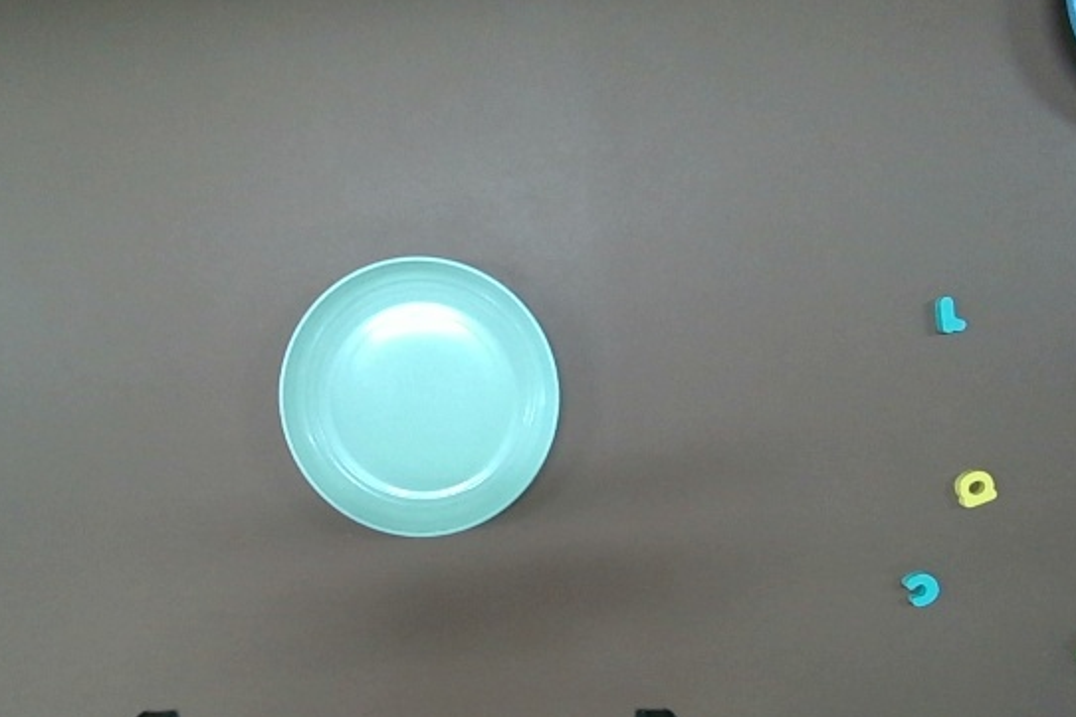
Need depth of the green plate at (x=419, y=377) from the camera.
Estimated at 55.1 centimeters.
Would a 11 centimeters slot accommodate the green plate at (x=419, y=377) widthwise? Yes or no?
No.
